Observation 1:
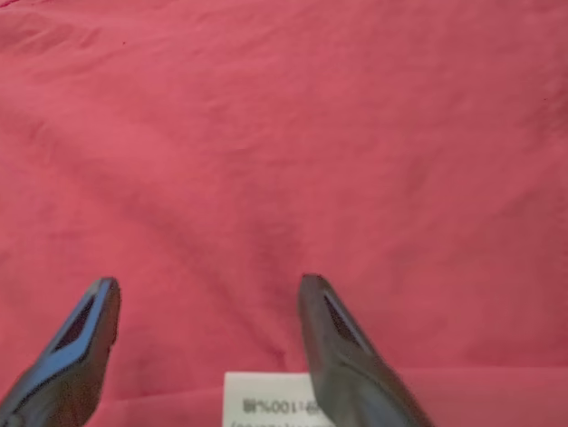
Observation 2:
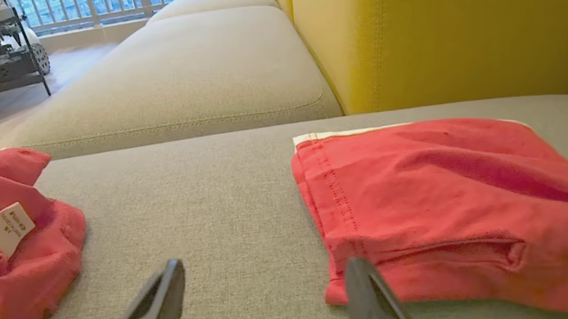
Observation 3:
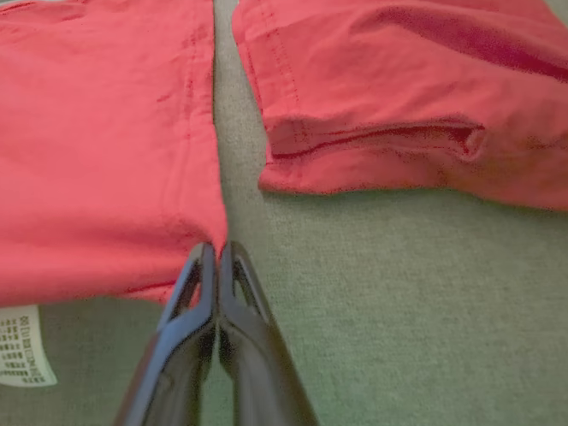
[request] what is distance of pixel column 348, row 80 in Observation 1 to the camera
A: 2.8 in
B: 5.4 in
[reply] B: 5.4 in
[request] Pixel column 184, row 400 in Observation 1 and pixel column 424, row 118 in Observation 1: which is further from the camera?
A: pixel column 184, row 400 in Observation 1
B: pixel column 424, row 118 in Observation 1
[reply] B: pixel column 424, row 118 in Observation 1
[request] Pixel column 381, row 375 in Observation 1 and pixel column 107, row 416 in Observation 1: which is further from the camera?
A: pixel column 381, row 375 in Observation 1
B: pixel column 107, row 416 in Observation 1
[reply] B: pixel column 107, row 416 in Observation 1
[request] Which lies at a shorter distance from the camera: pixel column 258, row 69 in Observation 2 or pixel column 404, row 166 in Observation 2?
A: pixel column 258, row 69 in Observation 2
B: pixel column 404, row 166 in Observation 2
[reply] B: pixel column 404, row 166 in Observation 2
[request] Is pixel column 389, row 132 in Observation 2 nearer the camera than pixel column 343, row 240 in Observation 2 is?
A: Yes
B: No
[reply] B: No
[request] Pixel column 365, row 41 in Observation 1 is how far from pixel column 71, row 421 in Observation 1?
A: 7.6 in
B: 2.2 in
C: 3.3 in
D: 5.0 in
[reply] D: 5.0 in
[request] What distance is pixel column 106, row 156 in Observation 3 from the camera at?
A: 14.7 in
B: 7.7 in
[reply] B: 7.7 in
